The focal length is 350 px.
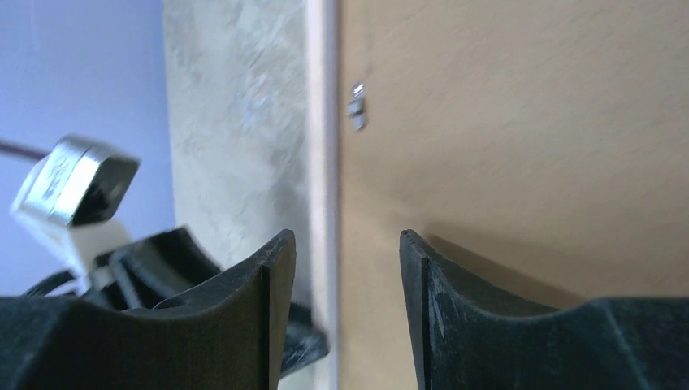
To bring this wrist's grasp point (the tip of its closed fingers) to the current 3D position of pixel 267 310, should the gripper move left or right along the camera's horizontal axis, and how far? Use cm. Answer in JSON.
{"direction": "left", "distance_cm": 2.1}

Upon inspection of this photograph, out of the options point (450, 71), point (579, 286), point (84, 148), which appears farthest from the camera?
point (84, 148)

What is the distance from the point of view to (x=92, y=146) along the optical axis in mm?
182

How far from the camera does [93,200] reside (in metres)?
0.19

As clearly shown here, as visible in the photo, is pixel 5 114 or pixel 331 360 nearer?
pixel 331 360

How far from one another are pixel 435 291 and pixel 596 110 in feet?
0.25

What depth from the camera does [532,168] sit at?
12.6 cm

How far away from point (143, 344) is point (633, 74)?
13.4 cm

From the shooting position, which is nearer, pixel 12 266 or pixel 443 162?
pixel 443 162

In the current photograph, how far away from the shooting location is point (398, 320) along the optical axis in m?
0.19

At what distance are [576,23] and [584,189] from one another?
52mm

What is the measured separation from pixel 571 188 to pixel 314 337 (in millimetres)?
160

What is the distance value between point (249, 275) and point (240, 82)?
23.2 cm

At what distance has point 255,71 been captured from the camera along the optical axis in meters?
0.26

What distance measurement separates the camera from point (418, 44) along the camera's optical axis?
153mm

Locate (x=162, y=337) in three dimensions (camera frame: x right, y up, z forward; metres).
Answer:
(-0.025, -0.018, 0.047)

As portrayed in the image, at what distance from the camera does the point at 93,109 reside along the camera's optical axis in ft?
1.41

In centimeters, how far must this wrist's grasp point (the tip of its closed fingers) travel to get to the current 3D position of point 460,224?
4.9

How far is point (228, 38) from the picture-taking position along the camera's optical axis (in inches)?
11.37

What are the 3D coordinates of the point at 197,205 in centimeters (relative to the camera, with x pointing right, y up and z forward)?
(-18.5, -0.5, 42.3)

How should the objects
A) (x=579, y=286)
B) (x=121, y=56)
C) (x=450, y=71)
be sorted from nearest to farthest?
(x=579, y=286) < (x=450, y=71) < (x=121, y=56)

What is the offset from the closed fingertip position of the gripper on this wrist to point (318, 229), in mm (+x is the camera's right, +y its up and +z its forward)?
(-19, -3, 80)

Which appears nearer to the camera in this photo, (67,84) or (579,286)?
(579,286)

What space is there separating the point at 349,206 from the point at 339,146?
0.116ft

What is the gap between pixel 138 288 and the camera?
0.17 meters

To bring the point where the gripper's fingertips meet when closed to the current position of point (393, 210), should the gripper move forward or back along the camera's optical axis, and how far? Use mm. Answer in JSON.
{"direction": "forward", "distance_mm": 30}

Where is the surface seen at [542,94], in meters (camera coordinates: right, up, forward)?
(0.065, 0.036, 0.119)
